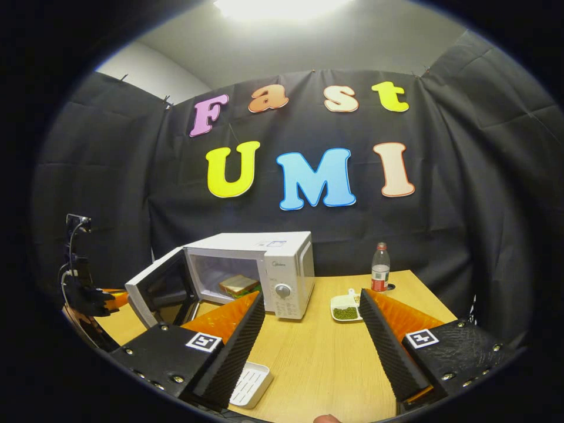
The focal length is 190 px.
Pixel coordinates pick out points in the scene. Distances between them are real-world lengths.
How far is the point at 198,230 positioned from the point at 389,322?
3.462 feet

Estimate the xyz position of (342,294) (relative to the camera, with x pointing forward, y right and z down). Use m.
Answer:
(0.578, 0.203, 0.334)

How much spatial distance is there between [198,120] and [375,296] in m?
1.338

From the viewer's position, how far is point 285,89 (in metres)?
0.889

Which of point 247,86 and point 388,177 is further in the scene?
point 247,86

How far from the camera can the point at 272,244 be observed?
0.560 m

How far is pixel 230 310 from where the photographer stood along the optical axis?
0.372 ft

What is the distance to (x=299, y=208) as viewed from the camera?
852mm

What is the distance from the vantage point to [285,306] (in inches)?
18.26

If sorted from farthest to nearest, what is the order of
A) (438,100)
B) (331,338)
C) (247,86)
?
(247,86) > (438,100) > (331,338)

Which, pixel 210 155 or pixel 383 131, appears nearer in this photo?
pixel 383 131

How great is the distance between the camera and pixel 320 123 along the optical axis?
833mm

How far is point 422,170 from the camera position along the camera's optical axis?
670mm

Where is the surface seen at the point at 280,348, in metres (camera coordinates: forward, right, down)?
(0.343, -0.020, 0.373)

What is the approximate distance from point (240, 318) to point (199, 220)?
98.7 cm

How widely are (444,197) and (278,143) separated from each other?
0.858 metres

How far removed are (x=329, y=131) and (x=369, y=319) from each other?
90.5 centimetres

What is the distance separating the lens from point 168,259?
48.9 centimetres

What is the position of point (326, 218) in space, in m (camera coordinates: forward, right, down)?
(0.815, 0.196, 0.037)

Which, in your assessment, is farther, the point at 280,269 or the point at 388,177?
the point at 388,177

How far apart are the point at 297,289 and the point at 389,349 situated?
1.386 feet

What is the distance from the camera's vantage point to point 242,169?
930 mm

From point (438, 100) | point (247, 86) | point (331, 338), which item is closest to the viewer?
point (331, 338)
